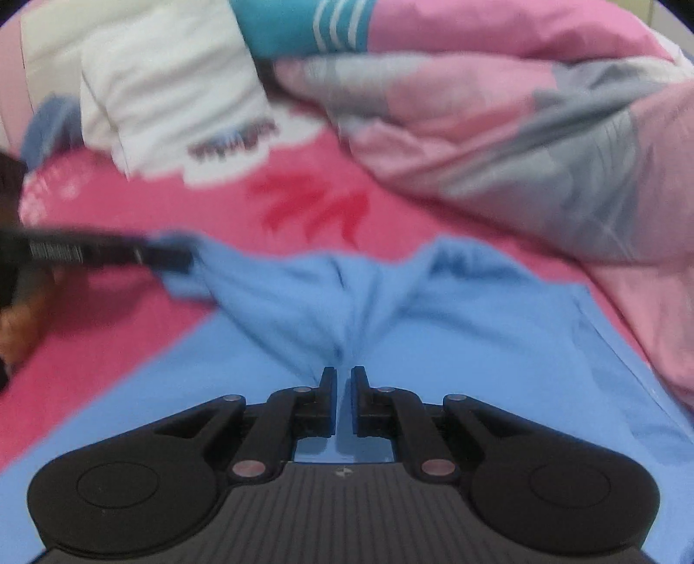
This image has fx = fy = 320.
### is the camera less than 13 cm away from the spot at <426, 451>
yep

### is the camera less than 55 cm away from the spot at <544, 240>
yep

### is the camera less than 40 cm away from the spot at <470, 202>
yep

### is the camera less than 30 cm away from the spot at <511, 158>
yep

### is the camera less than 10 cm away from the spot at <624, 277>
nope

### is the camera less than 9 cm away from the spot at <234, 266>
nope

